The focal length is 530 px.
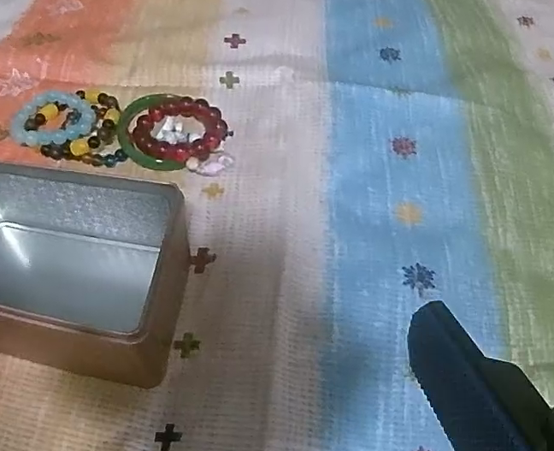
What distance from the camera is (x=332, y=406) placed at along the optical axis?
27.6 centimetres

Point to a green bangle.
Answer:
[149,151]

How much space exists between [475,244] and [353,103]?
14.8cm

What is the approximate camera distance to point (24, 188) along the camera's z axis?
0.292 meters

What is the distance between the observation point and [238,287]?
0.318 meters

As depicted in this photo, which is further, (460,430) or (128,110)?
(128,110)

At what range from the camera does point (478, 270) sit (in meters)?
0.337

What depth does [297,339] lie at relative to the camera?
0.299 metres

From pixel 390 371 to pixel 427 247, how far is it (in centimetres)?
9.4

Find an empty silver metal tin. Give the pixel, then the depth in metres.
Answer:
(53, 265), 0.310 metres

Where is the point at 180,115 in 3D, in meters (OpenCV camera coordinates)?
(-0.075, -0.086, 0.402)

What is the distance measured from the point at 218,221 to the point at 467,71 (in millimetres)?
282

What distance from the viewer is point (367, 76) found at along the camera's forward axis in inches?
17.29

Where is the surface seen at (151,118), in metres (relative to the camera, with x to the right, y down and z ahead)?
(-0.097, -0.083, 0.397)

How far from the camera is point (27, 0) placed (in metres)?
0.491

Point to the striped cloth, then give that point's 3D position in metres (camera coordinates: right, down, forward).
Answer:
(382, 210), at (0.074, -0.010, 0.363)

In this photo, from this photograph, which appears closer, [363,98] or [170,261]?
[170,261]

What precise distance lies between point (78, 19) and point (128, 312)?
1.090 ft

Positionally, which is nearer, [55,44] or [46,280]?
[46,280]

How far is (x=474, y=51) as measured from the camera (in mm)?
482
